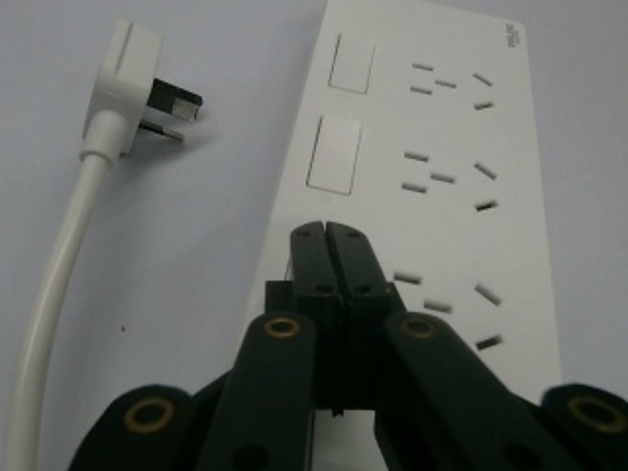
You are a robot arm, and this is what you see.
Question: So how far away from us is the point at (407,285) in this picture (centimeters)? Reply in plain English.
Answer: The camera is separated from the point at (407,285) by 12.0cm.

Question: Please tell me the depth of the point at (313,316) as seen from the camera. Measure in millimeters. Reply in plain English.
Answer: The distance from the camera to the point at (313,316) is 77mm.

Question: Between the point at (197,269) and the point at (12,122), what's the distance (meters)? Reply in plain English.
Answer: The distance from the point at (197,269) to the point at (12,122) is 0.095m.

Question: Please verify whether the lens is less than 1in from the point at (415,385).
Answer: no

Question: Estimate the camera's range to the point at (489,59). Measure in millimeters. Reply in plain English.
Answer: The estimated depth of the point at (489,59) from the camera is 171mm.

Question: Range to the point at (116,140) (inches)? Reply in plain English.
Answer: The estimated depth of the point at (116,140) from the camera is 5.1in.

